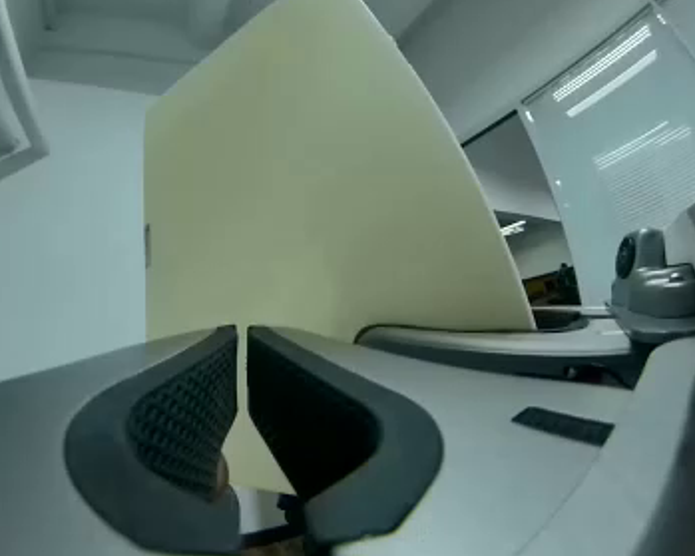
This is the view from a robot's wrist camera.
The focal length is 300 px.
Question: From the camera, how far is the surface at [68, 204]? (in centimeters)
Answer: It's about 102.5 cm away.

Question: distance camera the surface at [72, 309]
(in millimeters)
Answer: Looks like 1031 mm.

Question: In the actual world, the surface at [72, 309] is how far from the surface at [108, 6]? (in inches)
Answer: Around 88.8 in, point to point.

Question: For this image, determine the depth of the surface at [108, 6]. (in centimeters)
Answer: Around 112.7 cm.

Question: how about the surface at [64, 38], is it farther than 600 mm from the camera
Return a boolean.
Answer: true

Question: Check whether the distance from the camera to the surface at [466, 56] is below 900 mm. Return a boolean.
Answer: false

